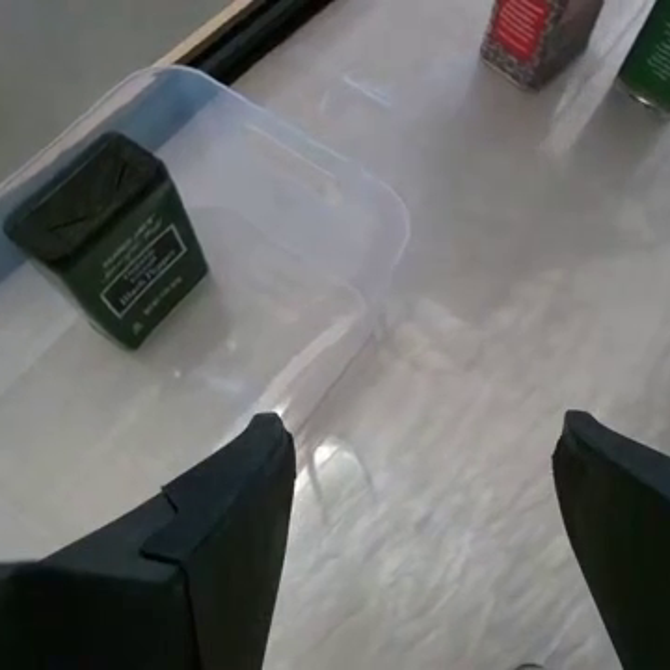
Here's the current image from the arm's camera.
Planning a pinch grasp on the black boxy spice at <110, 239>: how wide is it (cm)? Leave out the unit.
5.6
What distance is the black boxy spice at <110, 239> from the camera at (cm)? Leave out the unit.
22.6
